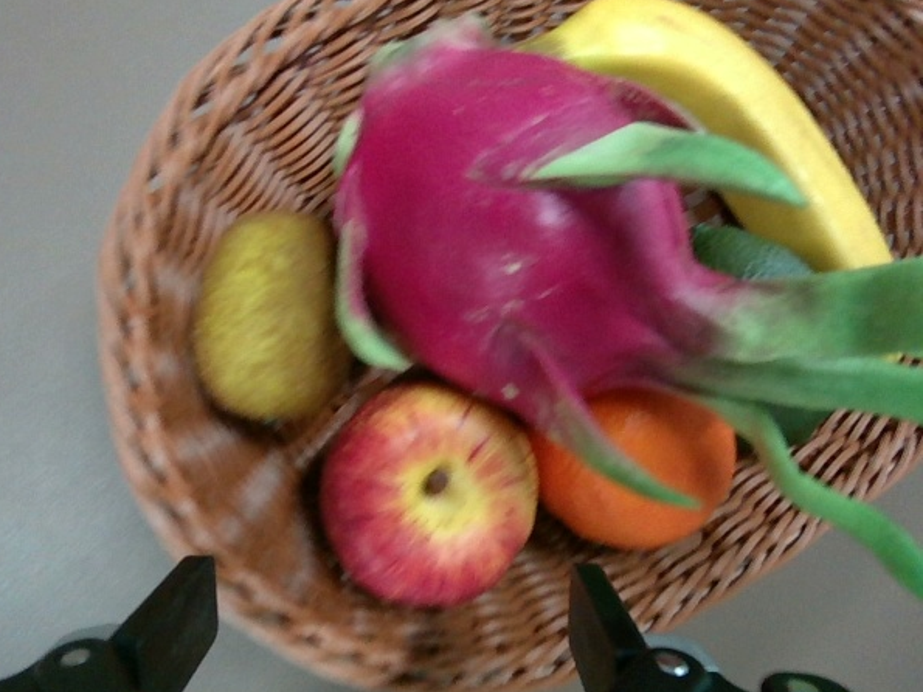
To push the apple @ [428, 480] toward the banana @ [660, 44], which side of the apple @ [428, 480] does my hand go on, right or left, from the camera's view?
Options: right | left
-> left
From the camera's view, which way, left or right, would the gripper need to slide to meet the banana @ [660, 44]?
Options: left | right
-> right
